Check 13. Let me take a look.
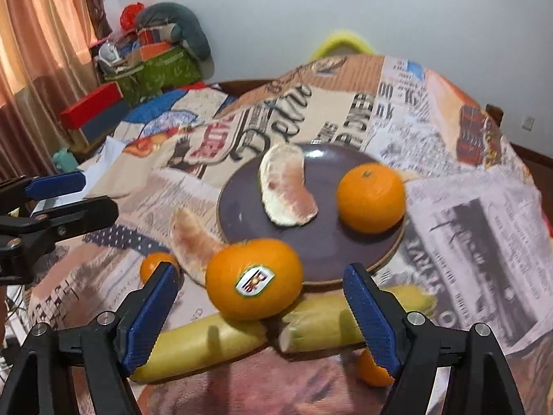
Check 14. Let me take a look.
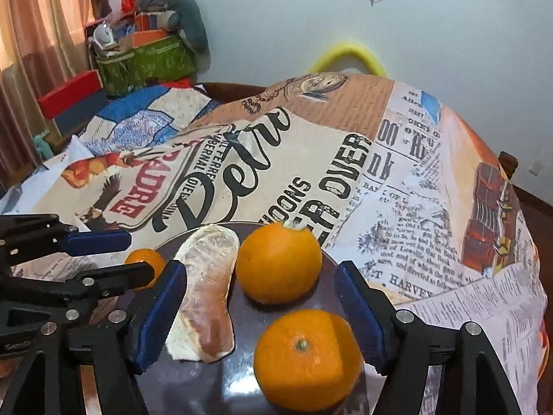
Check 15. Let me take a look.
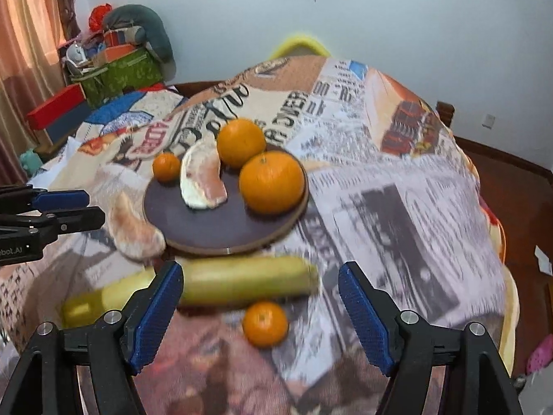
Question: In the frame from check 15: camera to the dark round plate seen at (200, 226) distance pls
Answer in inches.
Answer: 10.6 inches

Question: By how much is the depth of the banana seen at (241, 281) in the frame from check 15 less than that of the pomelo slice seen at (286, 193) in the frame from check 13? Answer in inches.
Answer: 3.1 inches

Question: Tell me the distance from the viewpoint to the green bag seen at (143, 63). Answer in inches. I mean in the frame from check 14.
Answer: 46.3 inches

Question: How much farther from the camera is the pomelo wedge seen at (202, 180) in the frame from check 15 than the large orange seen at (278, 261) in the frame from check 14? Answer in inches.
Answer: 5.0 inches

